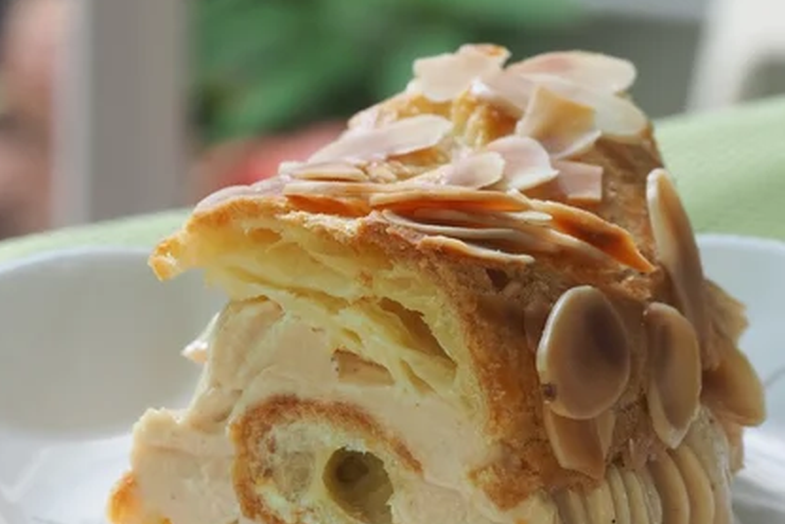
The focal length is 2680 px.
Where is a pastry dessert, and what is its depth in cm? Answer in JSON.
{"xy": [451, 381], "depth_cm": 32.2}
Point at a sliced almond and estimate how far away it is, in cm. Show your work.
Position in the image: (680, 256)
Endpoints: (655, 169), (712, 366)
Span in pixels = sqrt((712 - 655)**2 + (366 - 169)**2) = 205 px
Physical span ~ 2.7 cm
Depth = focal length * physical span / span in pixels = 2680 * 2.7 / 205 = 35.3 cm
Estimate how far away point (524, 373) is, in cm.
32.0
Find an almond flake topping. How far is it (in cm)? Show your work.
Position in the image: (386, 139)
Endpoints: (309, 159), (451, 125)
Span in pixels = sqrt((451 - 309)**2 + (159 - 125)**2) = 146 px
Physical span ~ 1.9 cm
Depth = focal length * physical span / span in pixels = 2680 * 1.9 / 146 = 34.9 cm
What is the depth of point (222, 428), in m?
0.346
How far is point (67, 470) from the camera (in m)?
0.388
